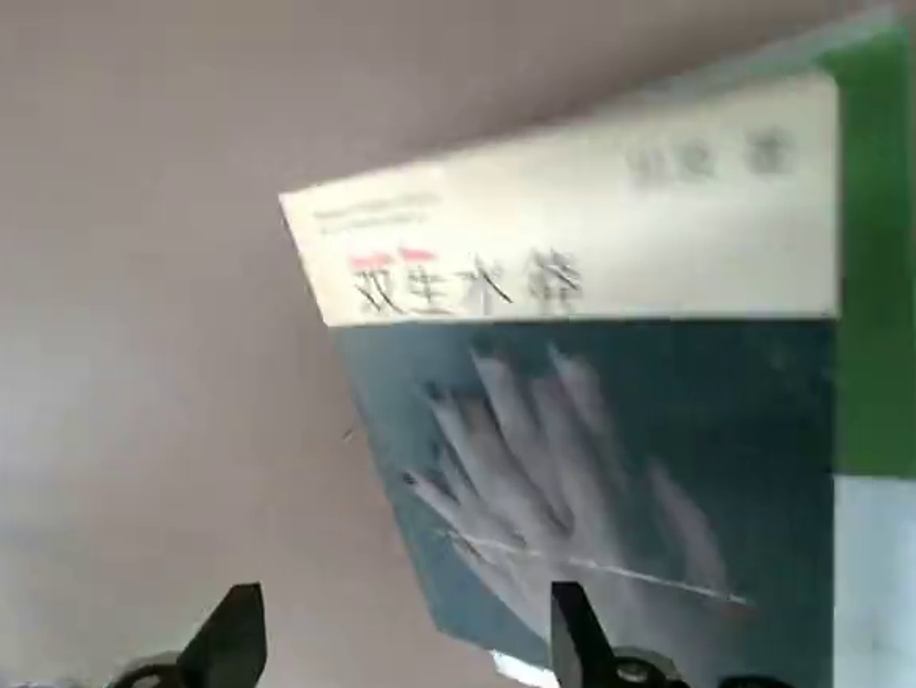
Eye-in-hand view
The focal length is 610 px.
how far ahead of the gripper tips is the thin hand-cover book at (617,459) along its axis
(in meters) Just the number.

0.041

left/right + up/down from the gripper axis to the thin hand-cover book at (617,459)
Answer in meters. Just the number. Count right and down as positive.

0.063, -0.025

